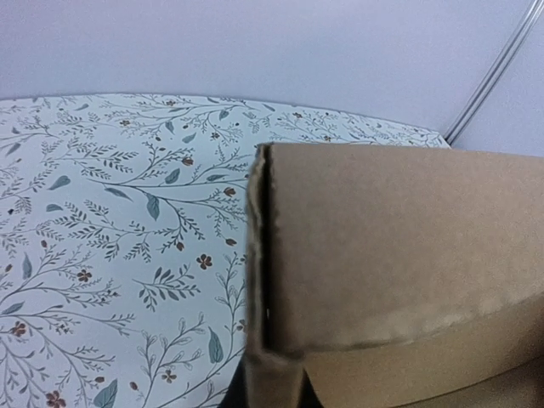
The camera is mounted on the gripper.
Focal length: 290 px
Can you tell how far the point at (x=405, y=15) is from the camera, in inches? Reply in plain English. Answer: The z-distance from the camera to the point at (x=405, y=15) is 17.6 inches.
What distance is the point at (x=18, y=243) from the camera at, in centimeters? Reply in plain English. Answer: From the lens, the point at (x=18, y=243) is about 23.2 centimeters away.
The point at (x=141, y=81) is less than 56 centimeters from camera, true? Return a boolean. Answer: true
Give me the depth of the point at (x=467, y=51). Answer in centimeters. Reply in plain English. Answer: The point at (x=467, y=51) lies at roughly 53.7 centimeters from the camera.
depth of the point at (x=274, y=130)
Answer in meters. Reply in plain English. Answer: The distance between the lens and the point at (x=274, y=130) is 0.486 meters.
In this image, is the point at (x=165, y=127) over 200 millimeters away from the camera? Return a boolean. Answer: true
